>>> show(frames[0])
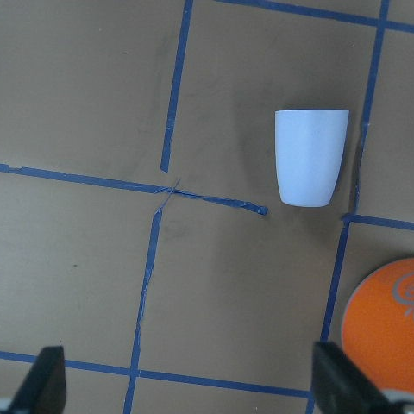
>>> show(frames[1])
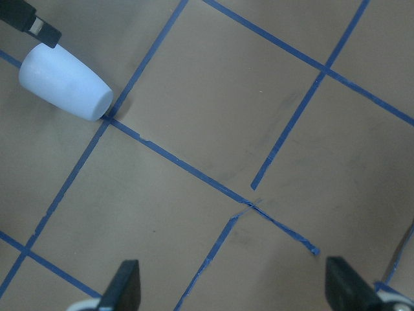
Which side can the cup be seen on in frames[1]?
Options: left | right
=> left
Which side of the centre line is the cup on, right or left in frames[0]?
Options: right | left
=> right
